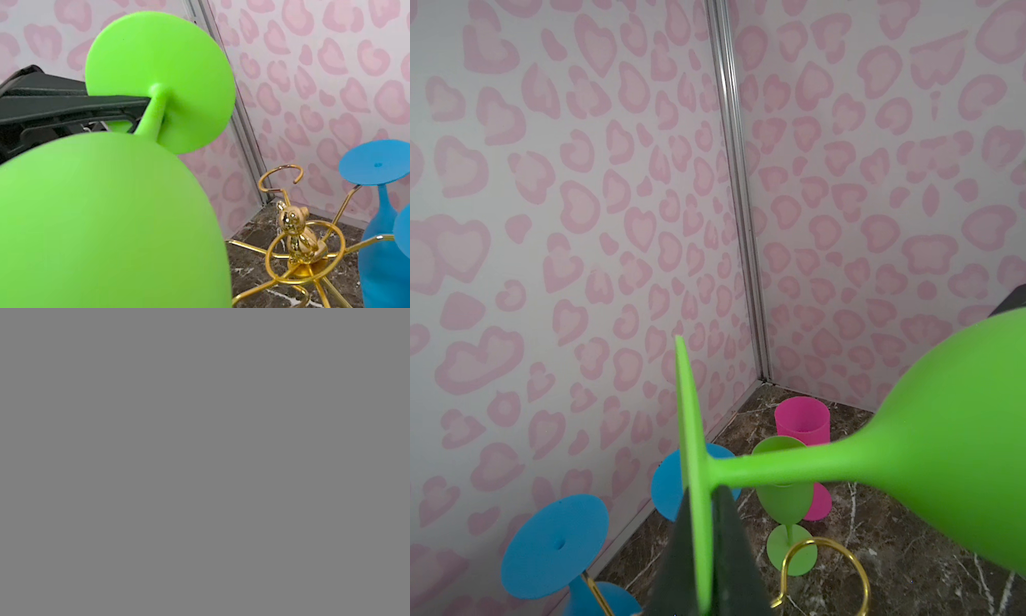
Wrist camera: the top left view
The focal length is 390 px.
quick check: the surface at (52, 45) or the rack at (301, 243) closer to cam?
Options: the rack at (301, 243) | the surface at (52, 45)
the rack at (301, 243)
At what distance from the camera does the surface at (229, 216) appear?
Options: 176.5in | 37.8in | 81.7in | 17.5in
37.8in
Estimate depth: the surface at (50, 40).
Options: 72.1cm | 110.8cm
72.1cm
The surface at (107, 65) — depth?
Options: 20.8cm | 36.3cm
20.8cm
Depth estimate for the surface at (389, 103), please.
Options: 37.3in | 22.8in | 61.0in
22.8in
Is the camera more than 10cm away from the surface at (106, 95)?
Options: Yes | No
Yes
